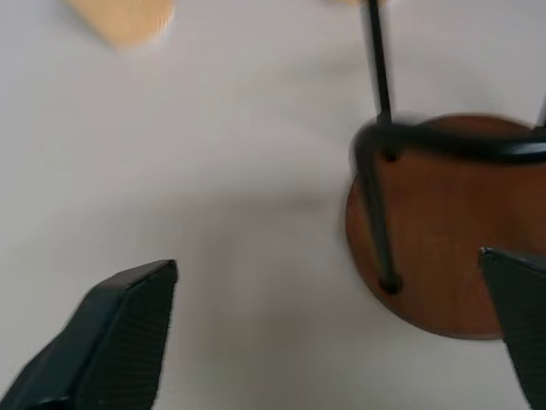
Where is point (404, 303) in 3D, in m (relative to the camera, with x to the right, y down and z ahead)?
(0.053, 0.040, 0.186)

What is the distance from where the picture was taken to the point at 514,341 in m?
0.09

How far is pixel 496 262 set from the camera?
0.319ft

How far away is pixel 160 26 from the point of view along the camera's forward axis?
1.008 feet

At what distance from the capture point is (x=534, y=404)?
8.3cm

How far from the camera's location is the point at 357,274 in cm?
20.3

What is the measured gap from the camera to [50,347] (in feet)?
0.22

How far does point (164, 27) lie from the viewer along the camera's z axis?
1.021ft

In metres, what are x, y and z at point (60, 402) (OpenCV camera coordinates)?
(-0.027, 0.025, 0.058)

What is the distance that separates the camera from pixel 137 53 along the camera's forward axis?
12.21 inches

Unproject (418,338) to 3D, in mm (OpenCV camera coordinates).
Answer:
(57, 53, 183)

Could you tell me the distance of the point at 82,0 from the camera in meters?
0.28
